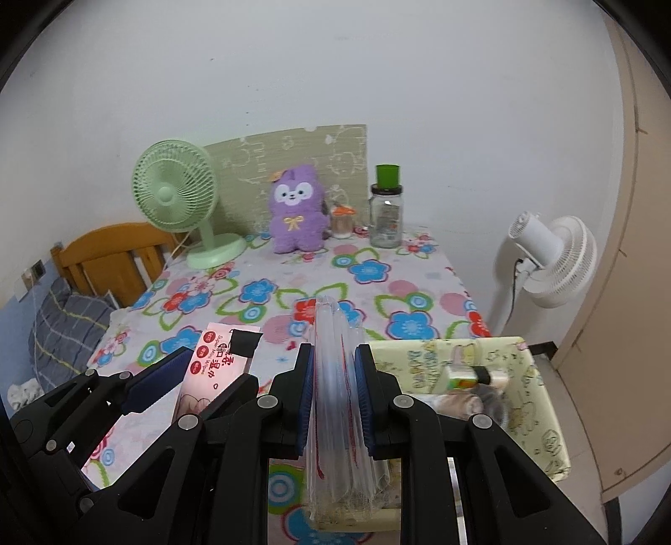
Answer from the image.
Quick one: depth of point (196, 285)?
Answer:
Roughly 52.1cm.
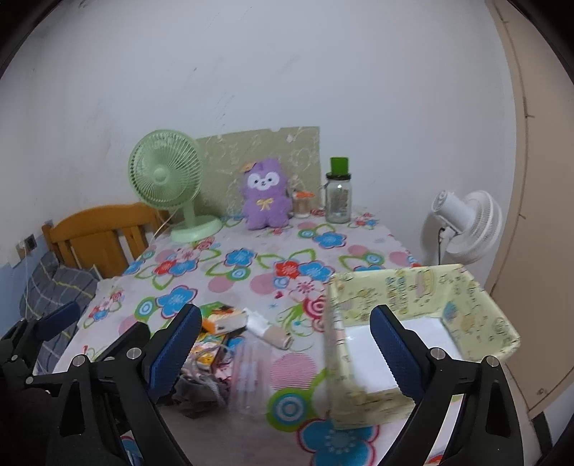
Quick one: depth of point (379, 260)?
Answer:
Roughly 44.2cm.
